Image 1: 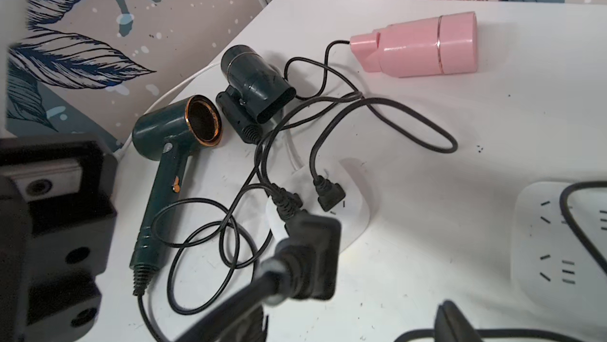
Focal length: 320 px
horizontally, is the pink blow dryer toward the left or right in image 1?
Right.
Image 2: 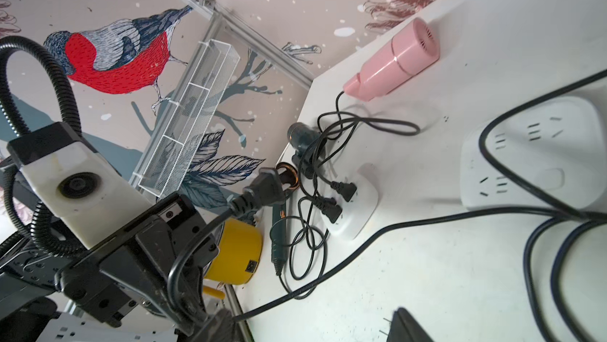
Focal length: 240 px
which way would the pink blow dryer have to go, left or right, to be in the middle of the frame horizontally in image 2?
Left.
